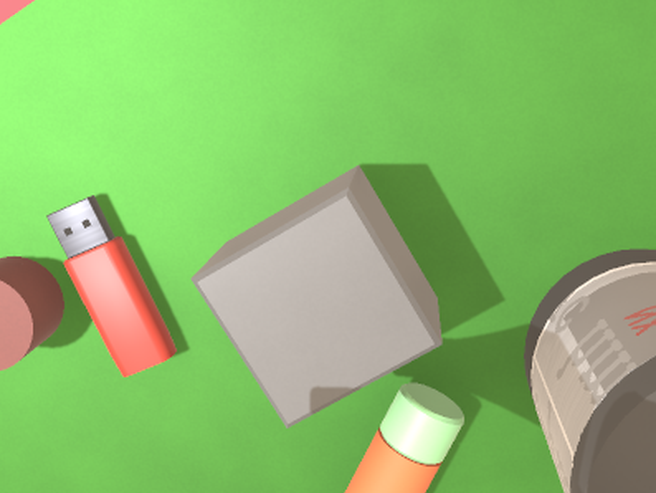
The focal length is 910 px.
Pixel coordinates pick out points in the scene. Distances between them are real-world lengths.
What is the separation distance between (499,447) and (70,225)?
125 mm

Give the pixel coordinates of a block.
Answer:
(321, 298)

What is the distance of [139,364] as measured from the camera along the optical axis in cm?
23.4

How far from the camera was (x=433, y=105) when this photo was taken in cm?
22.2

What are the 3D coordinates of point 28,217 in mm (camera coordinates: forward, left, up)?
(238, 77, 7)

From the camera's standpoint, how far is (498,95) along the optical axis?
0.723ft

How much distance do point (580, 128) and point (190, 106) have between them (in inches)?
3.81

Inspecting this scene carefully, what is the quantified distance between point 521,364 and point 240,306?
3.20 inches

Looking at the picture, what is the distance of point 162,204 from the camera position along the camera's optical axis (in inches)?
9.22

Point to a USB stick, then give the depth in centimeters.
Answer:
(111, 288), 23.1 centimeters

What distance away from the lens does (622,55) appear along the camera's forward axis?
0.708ft

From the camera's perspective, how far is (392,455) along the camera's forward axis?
0.225 meters

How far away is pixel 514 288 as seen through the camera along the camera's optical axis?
23.0 cm

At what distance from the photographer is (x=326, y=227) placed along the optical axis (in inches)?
7.51

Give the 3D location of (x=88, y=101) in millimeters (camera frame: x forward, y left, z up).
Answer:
(230, 60, 36)
